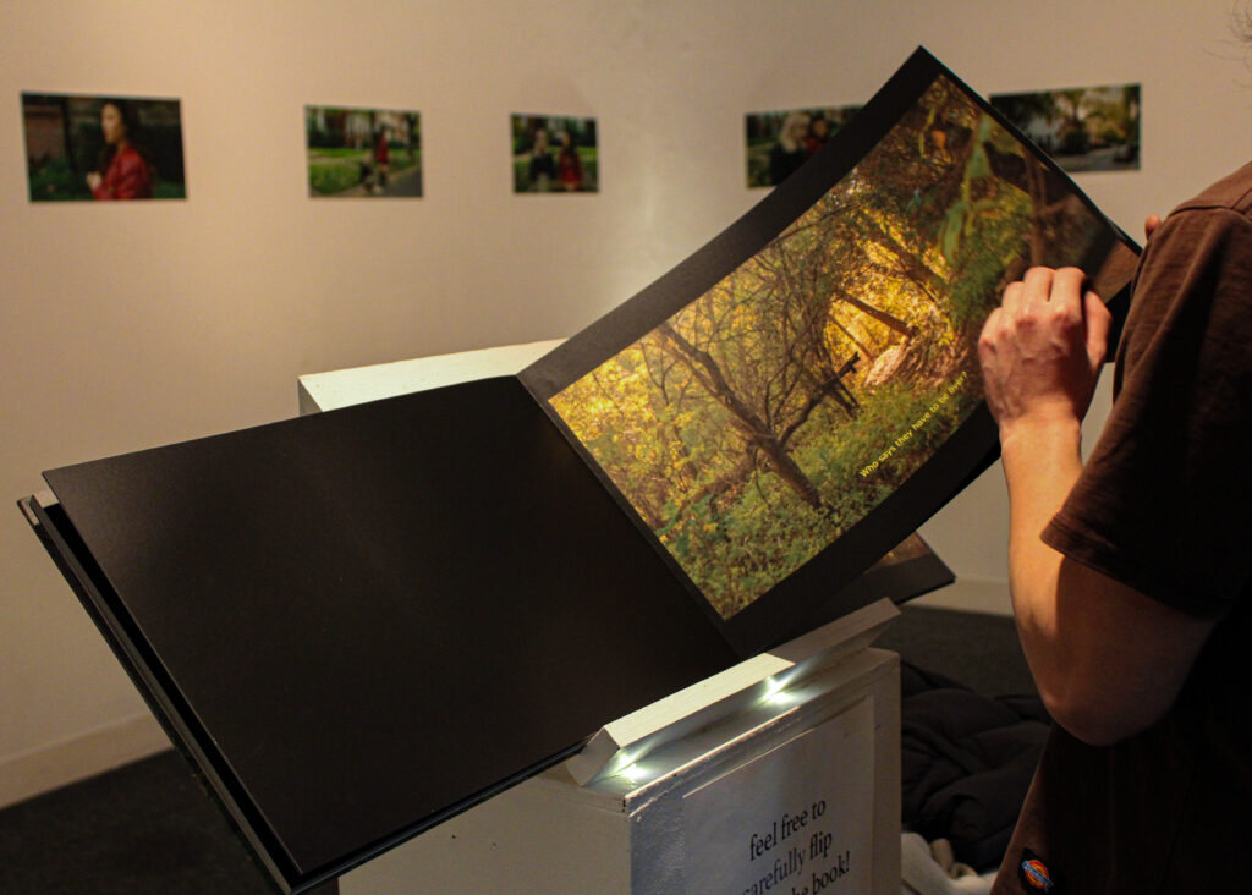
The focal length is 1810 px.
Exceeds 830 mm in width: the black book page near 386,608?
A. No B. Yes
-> A
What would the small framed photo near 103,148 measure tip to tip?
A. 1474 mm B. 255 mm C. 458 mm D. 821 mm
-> B
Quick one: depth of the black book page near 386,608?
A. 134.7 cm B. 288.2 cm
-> A
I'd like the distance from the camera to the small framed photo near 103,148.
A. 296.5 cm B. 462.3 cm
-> A
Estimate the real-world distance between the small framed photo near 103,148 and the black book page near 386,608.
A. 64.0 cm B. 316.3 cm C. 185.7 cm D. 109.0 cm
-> C
